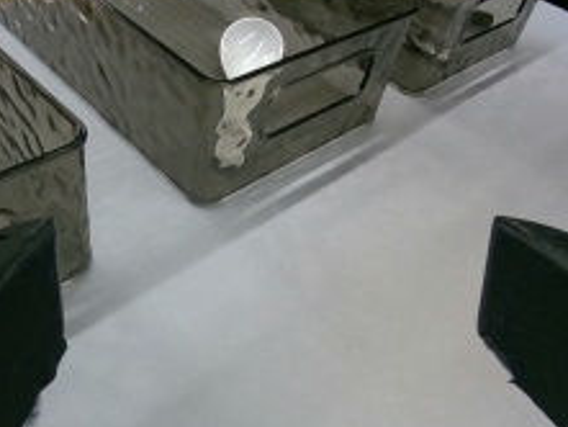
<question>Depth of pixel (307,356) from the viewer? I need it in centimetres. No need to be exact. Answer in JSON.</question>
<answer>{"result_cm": 24}</answer>
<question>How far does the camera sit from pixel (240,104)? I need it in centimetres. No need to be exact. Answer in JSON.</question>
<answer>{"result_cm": 25}</answer>
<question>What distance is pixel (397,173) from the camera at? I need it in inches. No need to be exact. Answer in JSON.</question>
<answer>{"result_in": 13}</answer>
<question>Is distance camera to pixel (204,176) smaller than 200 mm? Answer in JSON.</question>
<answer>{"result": false}</answer>
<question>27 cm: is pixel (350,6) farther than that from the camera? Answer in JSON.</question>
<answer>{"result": true}</answer>
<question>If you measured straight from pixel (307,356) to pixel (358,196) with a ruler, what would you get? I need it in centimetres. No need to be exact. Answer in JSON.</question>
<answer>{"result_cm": 11}</answer>
